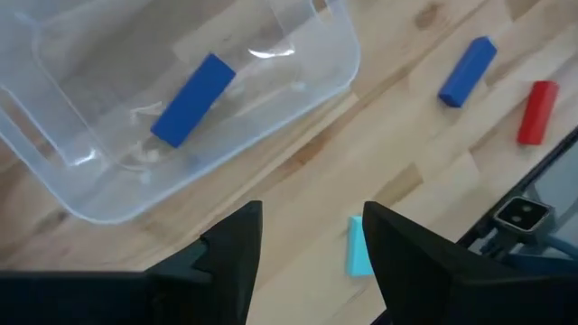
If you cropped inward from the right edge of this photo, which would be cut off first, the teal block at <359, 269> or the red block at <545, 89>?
the red block
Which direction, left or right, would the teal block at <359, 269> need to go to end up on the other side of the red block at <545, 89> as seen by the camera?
right
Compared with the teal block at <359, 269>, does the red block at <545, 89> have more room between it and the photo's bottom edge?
yes
